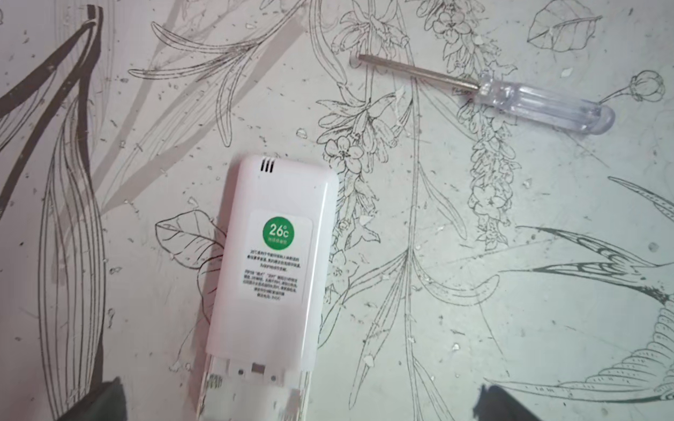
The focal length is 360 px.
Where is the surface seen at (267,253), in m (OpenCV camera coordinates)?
(-0.036, 0.019, 0.178)

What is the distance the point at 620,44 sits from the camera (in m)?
0.24

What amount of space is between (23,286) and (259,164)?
139 mm

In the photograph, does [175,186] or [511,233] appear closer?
[175,186]

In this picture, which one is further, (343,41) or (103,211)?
(343,41)

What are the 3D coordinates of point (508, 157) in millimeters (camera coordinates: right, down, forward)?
(97, -29, 221)

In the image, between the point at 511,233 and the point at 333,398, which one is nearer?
the point at 333,398

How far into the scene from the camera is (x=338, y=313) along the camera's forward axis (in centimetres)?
19.7

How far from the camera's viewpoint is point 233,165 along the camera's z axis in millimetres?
198

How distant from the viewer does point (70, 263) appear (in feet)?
0.59

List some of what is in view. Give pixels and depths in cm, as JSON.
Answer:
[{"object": "face-down white plastic remote control", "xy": [266, 287], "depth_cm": 17.6}]

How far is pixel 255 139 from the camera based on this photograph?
202mm

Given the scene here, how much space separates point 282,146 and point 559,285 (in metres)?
0.17

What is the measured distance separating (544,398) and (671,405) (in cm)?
6.8

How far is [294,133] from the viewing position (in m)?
0.20

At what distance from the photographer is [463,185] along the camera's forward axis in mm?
215

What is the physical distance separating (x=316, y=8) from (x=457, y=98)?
98mm

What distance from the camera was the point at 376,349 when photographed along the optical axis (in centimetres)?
19.7
